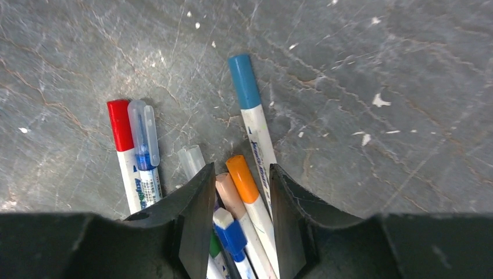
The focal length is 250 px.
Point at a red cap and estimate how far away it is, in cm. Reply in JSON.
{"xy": [117, 106], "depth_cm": 14.9}
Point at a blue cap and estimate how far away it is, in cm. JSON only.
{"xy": [240, 64], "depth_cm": 14.0}
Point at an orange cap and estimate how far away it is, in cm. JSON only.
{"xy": [236, 165], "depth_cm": 16.0}
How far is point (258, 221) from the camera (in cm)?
16.8
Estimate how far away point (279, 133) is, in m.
0.161
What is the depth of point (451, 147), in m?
0.162
